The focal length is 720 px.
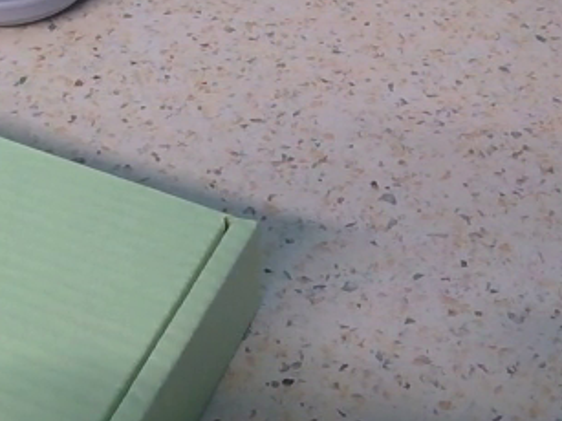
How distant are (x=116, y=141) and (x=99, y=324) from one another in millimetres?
102

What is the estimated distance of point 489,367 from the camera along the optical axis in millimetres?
187

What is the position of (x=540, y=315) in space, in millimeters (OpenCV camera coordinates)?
(73, 30, 197)

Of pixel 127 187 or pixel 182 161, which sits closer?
pixel 127 187

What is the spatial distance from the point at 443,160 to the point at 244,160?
2.59 inches

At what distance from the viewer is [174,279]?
159 millimetres

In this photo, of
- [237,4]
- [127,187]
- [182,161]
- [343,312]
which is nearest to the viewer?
[127,187]

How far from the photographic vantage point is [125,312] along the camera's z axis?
0.15m

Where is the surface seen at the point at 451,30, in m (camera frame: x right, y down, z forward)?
(0.068, -0.072, 0.279)

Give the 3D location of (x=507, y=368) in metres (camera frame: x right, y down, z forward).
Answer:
(0.060, 0.042, 0.187)

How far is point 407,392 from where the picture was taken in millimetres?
183

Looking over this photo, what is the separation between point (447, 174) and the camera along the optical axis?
0.756ft

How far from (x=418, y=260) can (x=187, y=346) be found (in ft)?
0.28

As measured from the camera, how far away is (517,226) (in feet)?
0.71

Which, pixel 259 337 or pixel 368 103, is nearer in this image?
pixel 259 337

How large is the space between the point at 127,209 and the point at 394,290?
79mm

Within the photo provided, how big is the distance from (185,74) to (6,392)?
5.80 inches

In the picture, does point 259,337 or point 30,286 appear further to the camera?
point 259,337

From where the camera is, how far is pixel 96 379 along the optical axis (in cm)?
14.4

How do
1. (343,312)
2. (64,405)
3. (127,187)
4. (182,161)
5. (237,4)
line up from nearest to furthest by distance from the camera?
(64,405)
(127,187)
(343,312)
(182,161)
(237,4)

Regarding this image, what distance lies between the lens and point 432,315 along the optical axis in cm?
19.7

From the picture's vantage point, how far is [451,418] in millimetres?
178

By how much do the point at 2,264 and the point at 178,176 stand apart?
0.08 m
